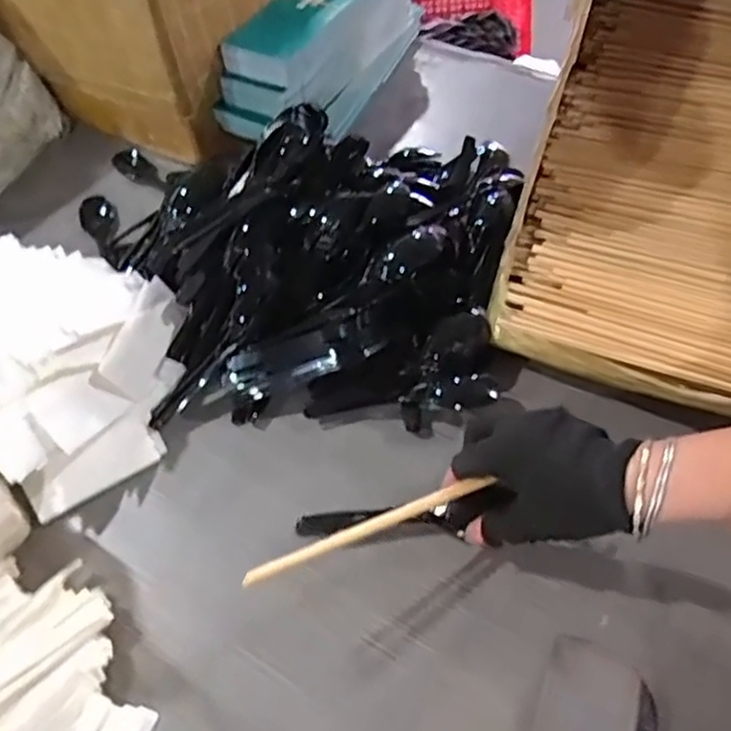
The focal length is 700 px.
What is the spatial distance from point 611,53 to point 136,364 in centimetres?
51.1

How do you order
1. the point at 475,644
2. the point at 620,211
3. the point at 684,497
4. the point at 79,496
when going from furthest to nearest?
the point at 620,211 → the point at 79,496 → the point at 475,644 → the point at 684,497

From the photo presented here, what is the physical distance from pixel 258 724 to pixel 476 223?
1.434 ft

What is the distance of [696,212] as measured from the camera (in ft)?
1.939

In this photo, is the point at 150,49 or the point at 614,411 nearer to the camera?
the point at 614,411

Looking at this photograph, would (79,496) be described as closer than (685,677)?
No

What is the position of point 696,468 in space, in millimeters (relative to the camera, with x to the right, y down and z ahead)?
(195, 58, 419)

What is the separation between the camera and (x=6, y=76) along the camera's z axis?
72.3cm

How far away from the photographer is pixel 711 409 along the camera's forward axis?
20.39 inches

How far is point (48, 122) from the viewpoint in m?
0.776

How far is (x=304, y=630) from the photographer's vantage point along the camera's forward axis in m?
0.491

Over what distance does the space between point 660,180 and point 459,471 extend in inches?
12.97

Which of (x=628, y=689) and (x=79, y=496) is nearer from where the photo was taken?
(x=628, y=689)

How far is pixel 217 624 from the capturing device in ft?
1.623

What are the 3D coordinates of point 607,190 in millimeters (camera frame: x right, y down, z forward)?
(215, -158, 608)

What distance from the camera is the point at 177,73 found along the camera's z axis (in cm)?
66.0

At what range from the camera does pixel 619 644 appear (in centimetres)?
46.6

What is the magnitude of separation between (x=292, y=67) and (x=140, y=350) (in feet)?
1.054

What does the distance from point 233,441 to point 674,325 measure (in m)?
0.354

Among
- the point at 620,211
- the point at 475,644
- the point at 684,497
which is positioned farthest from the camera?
the point at 620,211

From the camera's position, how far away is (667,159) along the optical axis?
24.01 inches

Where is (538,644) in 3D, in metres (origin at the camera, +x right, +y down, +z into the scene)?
(0.111, 0.175, 0.468)

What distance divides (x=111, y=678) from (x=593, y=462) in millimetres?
343
